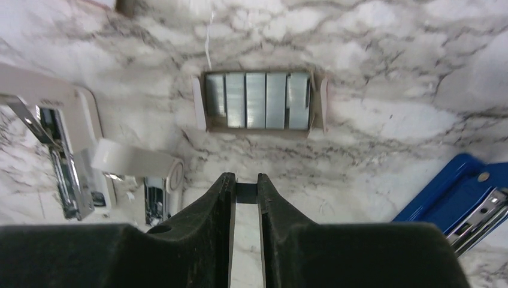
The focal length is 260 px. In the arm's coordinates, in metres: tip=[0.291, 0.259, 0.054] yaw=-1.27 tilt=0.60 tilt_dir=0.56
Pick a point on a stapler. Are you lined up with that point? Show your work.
Stapler: at (460, 202)
Spot straight below the gripper: (258, 155)
Gap right in the picture ≈ 0.126 m
Gap up in the picture ≈ -0.016 m
Picture right, in the arm's axes = (cos(yaw), sin(yaw)) = (cos(-1.27), sin(-1.27)) = (0.296, -0.955)
Picture up, in the arm's axes = (-sin(yaw), cos(yaw)) = (0.955, 0.296)
Move = gap right * picture right + gap up * picture up = 0.126 * (0.296, -0.955) + (-0.016) * (0.955, 0.296) = (0.022, -0.125) m
Target = tip + move = (0.291, 0.259) + (0.022, -0.125) = (0.313, 0.134) m
Distance to move = sqrt(0.022^2 + (-0.125)^2) = 0.127 m
Lined up (within 0.02 m)? 0.127 >= 0.02, so no
